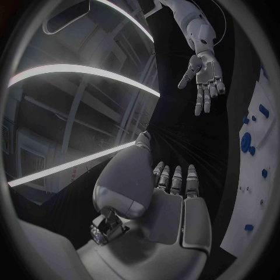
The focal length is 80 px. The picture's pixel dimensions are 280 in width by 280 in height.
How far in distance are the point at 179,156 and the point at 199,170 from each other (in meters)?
0.325

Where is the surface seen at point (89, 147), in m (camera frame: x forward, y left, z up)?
(2.312, 1.702, -0.172)

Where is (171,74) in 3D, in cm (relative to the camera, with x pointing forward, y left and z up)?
(120.4, -55.8, 98.7)

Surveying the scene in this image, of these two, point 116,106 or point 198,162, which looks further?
point 116,106

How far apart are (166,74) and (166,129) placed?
870 millimetres

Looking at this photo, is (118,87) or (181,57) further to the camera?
(118,87)

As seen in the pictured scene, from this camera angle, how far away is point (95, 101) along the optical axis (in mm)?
1753

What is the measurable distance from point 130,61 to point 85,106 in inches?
74.98

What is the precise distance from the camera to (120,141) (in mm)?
2580

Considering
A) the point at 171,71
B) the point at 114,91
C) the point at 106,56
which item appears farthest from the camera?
the point at 114,91

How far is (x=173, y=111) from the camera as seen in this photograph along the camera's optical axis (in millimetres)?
1388

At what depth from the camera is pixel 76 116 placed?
1.697 metres

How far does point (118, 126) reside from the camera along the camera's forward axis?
249.8 centimetres

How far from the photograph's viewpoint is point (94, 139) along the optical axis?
92.34 inches

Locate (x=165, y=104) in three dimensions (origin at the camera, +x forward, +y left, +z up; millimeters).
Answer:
(1532, -520, 616)

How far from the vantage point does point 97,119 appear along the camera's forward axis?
7.149 ft

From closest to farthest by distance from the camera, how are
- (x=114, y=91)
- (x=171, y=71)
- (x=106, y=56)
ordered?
(x=171, y=71) → (x=106, y=56) → (x=114, y=91)

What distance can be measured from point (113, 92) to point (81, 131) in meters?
1.363

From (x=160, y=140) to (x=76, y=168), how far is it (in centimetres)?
246.1

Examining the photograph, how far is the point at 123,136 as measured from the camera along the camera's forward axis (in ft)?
8.445

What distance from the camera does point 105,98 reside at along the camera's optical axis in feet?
6.808

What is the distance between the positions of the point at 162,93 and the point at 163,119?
0.506 m

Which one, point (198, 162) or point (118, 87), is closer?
point (198, 162)
